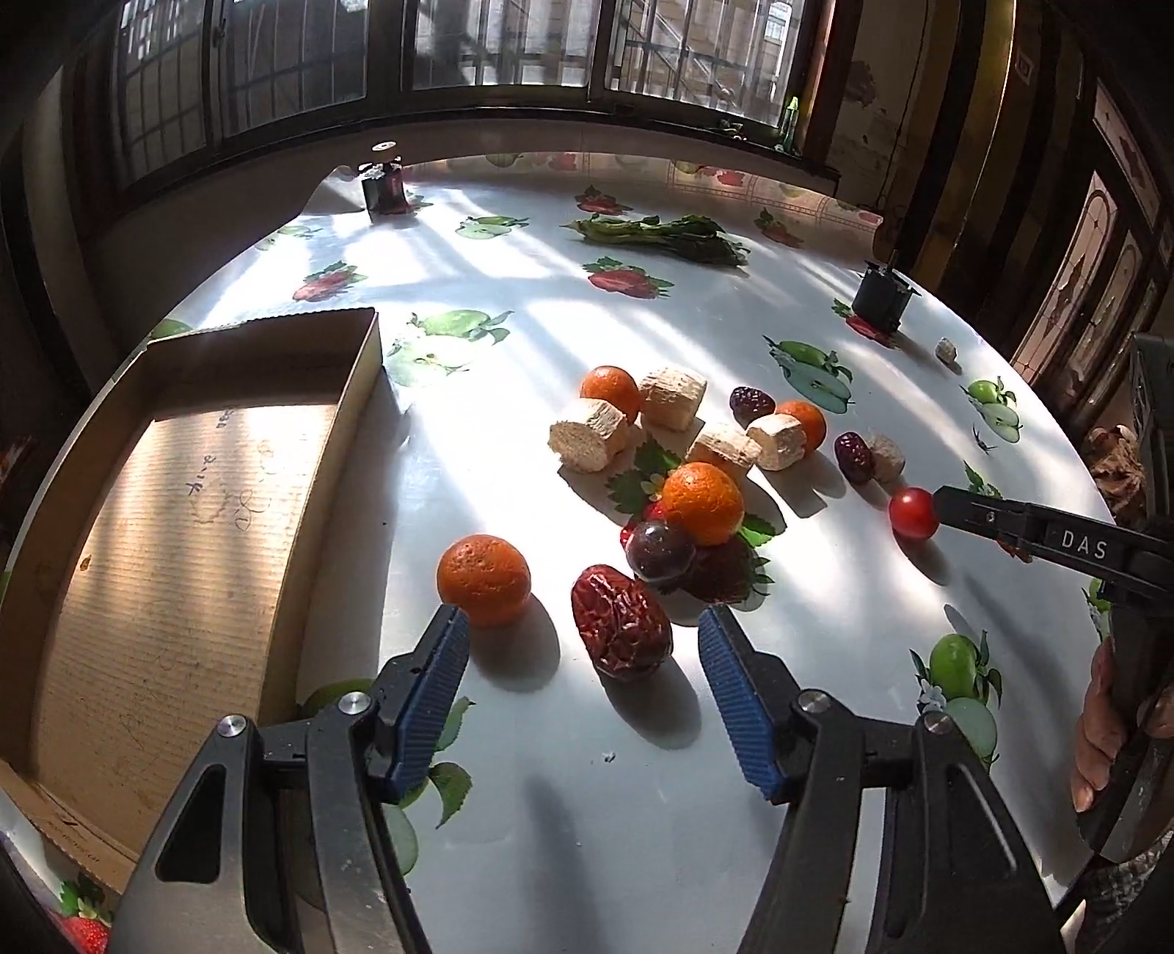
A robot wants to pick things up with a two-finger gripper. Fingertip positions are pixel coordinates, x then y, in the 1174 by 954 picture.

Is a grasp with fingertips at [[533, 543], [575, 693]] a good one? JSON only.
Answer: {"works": false, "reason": "slips"}

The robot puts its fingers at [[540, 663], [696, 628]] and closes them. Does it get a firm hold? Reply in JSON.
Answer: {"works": true}

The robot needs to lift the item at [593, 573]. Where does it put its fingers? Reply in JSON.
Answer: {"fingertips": [[549, 649], [675, 608]]}

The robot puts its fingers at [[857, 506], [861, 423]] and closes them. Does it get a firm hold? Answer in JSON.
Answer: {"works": true}

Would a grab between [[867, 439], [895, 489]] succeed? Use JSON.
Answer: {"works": true}

